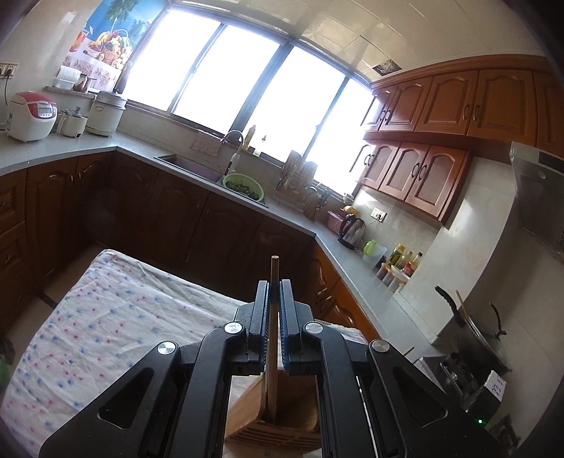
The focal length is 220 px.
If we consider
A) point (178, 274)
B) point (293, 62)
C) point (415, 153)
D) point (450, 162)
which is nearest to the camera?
point (450, 162)

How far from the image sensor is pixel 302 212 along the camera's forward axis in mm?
1768

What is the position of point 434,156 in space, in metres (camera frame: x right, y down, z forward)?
(0.939, -0.433, 0.939)

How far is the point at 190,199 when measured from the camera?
122.8 cm

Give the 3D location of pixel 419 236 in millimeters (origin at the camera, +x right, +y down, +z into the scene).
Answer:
(973, 34, 1191)

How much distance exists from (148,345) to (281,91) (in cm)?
207.0

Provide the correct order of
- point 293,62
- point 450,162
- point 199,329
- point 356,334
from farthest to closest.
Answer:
point 293,62 > point 450,162 > point 356,334 > point 199,329

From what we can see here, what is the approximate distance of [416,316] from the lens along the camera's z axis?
789 millimetres

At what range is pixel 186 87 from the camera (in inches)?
62.07

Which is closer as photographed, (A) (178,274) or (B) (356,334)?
(B) (356,334)

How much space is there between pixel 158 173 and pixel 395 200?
1.485 meters

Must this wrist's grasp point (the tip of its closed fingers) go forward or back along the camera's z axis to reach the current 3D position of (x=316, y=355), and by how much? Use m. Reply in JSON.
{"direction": "back", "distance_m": 0.062}

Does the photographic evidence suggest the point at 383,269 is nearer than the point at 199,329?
No

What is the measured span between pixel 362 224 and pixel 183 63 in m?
2.131

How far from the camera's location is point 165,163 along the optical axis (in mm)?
1167

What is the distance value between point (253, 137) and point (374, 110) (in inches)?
42.66

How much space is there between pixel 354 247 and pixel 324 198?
1.510ft

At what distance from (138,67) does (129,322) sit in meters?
2.329

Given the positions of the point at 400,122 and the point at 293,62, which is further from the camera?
the point at 293,62

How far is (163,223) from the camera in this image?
4.136 feet

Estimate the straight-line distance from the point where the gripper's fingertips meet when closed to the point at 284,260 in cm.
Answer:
131.2

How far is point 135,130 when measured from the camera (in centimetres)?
148.9

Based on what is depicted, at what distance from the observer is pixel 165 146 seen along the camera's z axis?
5.170 ft

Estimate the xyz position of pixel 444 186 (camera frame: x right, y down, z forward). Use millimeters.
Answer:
(878, -225, 828)

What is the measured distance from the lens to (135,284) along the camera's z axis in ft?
1.263

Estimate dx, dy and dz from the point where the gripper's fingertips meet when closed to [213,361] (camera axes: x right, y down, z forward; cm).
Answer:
(-1.8, 0.7, -7.1)

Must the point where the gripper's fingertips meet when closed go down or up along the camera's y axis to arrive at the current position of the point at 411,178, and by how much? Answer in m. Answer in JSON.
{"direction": "up", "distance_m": 0.352}
